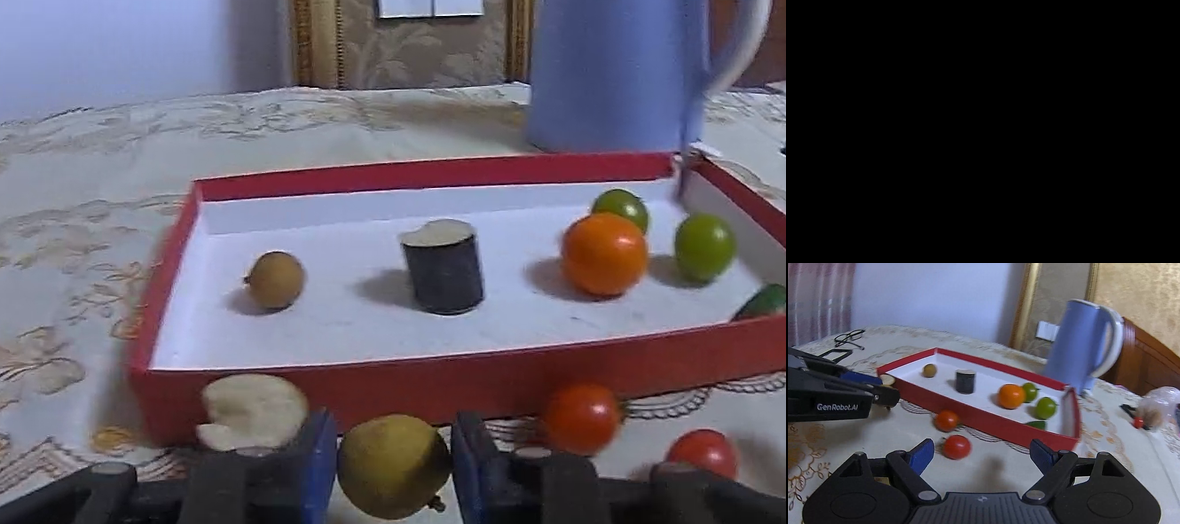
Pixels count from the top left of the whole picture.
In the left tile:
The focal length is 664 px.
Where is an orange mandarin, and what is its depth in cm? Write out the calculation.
Pixel: (604, 254)
Edges: (604, 214), (604, 298)
Apparent size = 298 − 214 = 84 px
Actual size ≈ 4.0 cm
Depth = focal length × actual size / apparent size = 664 × 4.0 / 84 = 31.6 cm
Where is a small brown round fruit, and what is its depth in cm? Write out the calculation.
Pixel: (275, 280)
Edges: (257, 307), (292, 256)
Apparent size = √((292 − 257)² + (307 − 256)²) = 62 px
Actual size ≈ 2.8 cm
Depth = focal length × actual size / apparent size = 664 × 2.8 / 62 = 30.0 cm
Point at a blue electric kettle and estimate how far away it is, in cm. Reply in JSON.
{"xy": [628, 12], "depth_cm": 43.9}
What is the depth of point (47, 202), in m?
0.435
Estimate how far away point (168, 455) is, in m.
0.218
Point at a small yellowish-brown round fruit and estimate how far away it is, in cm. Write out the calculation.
Pixel: (393, 466)
Edges: (380, 417), (406, 517)
Apparent size = √((406 − 380)² + (517 − 417)²) = 103 px
Actual size ≈ 2.2 cm
Depth = focal length × actual size / apparent size = 664 × 2.2 / 103 = 14.2 cm
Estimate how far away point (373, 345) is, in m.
0.277
